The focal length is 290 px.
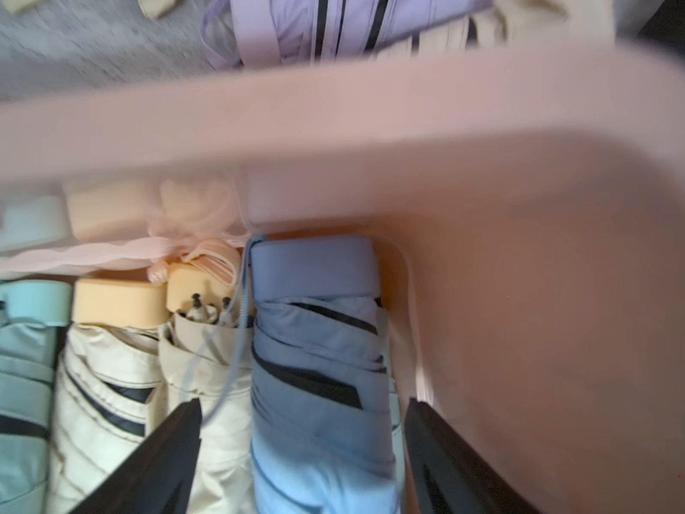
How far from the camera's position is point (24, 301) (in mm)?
134

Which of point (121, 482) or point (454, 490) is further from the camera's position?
point (454, 490)

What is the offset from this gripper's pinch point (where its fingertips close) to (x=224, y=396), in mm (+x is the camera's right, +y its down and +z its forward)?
(-40, 8, 26)

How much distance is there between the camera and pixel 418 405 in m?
0.09

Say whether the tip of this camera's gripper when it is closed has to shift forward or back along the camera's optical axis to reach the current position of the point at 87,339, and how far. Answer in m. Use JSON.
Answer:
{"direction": "forward", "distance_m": 0.040}

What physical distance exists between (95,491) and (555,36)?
0.732 feet

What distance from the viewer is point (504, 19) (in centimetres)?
14.3

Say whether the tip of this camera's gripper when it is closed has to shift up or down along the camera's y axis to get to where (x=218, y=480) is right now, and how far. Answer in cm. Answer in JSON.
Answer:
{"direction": "down", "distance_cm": 3.7}

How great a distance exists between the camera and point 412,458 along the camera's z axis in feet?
0.32

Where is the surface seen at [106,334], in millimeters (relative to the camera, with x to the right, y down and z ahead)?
(-123, 38, 135)

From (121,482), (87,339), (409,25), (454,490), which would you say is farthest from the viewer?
(409,25)

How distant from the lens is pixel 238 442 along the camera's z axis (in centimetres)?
12.1

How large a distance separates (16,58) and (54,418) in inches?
8.62

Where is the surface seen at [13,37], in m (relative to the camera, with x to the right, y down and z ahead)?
(-0.223, -0.139, 0.164)

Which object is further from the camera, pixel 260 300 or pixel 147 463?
pixel 260 300

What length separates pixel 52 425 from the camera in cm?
13.5

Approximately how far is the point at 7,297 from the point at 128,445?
0.10 meters

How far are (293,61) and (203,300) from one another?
0.464 feet

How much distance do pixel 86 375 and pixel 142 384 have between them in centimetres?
3.0

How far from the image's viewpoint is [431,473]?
0.09 meters

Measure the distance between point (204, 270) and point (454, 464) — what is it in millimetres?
115

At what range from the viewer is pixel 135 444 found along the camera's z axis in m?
0.13

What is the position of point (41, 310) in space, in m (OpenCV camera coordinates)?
(-0.164, 0.027, 0.136)

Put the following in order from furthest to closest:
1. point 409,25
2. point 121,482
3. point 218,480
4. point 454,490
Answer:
point 409,25 → point 218,480 → point 454,490 → point 121,482

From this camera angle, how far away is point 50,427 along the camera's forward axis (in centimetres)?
13.6

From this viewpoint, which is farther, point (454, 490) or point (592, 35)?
point (592, 35)

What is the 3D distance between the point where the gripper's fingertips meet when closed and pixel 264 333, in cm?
3.7
